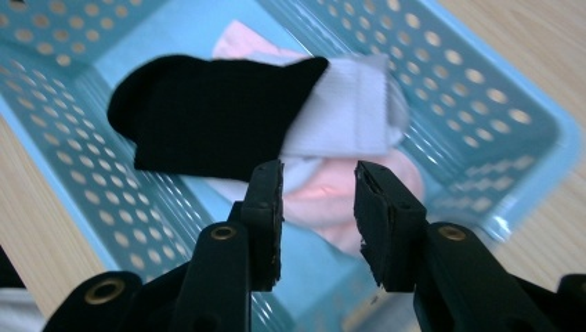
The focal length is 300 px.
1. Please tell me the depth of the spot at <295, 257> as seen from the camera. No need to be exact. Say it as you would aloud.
Two hundred seventeen millimetres.
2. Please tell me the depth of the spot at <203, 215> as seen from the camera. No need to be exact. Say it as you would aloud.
Two hundred twenty-seven millimetres.
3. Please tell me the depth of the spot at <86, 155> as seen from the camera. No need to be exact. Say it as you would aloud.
One hundred ninety-two millimetres.
